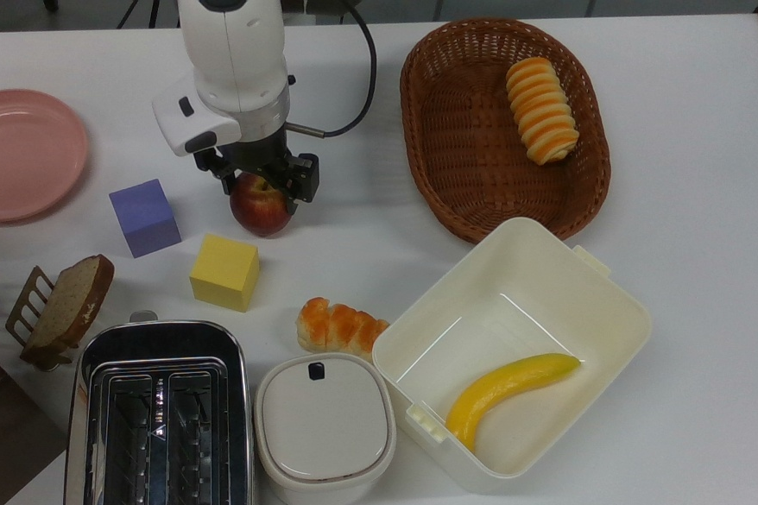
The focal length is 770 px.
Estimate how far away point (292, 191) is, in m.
0.868
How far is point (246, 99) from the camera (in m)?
0.695
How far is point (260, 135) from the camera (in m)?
0.745
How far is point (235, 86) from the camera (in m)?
0.680
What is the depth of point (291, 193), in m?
0.868
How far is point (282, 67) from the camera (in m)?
0.705
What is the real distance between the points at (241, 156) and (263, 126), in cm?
6.2
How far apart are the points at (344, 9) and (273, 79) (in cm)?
9.5
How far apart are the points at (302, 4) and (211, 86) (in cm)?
11.3
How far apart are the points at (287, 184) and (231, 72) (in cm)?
21.7
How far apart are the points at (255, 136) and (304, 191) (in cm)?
12.2
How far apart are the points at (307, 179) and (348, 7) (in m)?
0.190
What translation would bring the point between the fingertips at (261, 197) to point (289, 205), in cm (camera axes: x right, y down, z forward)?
3.6, 1.3, -2.9
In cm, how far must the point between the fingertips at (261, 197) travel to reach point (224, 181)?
5.0
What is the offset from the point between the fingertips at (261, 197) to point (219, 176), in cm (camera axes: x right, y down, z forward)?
-4.5, -1.8, -3.8
